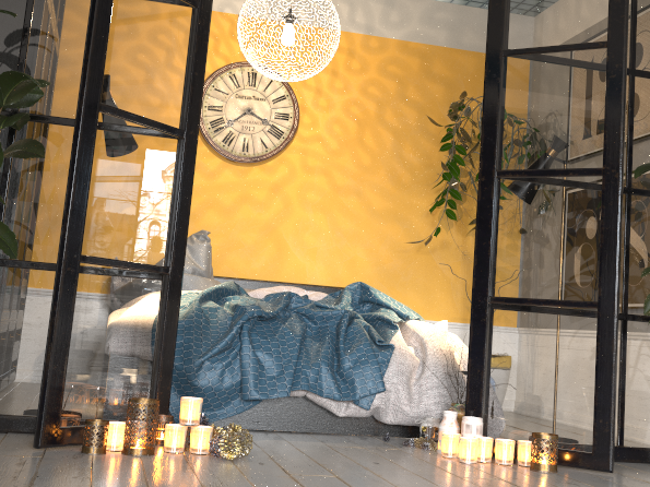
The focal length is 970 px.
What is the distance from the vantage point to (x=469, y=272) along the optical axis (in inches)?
277

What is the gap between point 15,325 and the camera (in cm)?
380

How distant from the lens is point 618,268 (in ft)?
12.8

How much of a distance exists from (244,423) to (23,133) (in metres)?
1.61

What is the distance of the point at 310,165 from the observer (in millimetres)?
6832

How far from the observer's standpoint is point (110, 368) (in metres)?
3.63

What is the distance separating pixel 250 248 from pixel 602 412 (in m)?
3.32

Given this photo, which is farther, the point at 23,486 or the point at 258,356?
the point at 258,356

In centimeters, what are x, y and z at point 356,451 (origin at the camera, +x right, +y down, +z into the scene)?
(13, 84, 400)

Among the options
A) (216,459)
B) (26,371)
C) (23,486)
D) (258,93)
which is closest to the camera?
(23,486)

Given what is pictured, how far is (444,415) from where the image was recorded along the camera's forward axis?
4126 millimetres

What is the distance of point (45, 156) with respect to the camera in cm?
386

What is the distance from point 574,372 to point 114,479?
76.5 inches

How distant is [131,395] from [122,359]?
0.15 metres

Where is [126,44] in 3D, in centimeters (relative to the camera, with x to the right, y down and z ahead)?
(-75, -75, 363)

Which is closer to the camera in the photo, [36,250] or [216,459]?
[216,459]

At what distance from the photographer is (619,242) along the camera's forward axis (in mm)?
3901

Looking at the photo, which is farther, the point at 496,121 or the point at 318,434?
the point at 318,434

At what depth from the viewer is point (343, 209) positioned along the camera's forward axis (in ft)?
22.5

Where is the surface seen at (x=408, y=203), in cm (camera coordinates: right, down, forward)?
(60, -29, 697)

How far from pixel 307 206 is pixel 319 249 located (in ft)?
1.02

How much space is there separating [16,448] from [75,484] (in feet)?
2.35

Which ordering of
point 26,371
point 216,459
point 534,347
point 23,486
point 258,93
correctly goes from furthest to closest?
1. point 258,93
2. point 534,347
3. point 26,371
4. point 216,459
5. point 23,486
